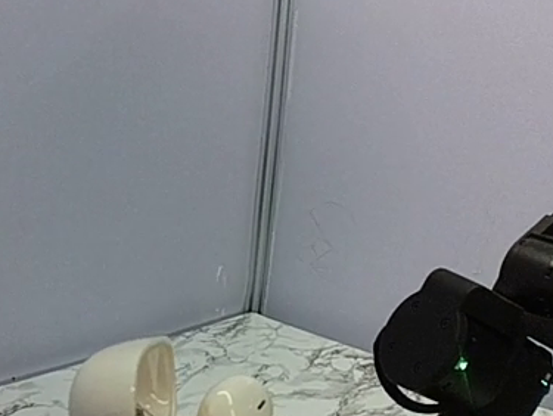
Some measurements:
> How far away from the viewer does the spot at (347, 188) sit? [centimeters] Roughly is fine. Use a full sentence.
The depth of the spot at (347, 188) is 93 cm.
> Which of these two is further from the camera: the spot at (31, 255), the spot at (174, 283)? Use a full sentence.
Comparing how far the spot at (31, 255) and the spot at (174, 283) are from the camera, the farther is the spot at (174, 283).
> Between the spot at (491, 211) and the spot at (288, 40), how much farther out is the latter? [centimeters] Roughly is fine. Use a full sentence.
The camera's distance to the spot at (288, 40) is greater than its distance to the spot at (491, 211) by 21 cm.
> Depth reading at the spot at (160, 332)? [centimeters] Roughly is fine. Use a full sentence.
Seen from the camera, the spot at (160, 332) lies at a depth of 85 cm.
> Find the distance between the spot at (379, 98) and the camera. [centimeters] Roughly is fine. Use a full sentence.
From the viewpoint of this photo, the spot at (379, 98) is 88 cm away.
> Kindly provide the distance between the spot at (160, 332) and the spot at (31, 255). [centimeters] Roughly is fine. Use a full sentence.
The actual distance between the spot at (160, 332) and the spot at (31, 255) is close to 30 cm.
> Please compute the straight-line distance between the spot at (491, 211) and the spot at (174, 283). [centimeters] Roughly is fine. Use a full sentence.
The segment joining the spot at (491, 211) and the spot at (174, 283) has a length of 56 cm.
